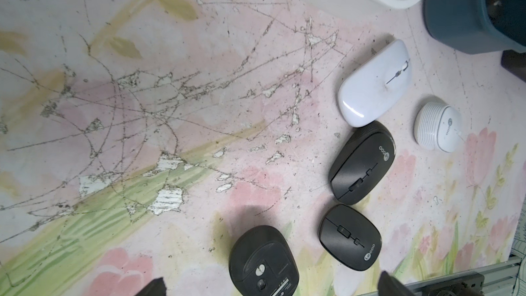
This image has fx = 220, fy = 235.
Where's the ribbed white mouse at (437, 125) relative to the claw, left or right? Right
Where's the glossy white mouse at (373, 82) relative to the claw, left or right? Right
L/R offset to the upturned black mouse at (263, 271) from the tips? Left by 0.9 cm
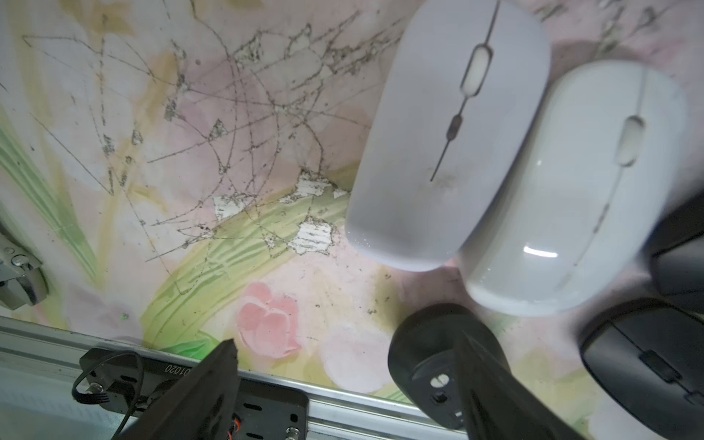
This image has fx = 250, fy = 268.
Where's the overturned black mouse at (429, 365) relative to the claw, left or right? Right
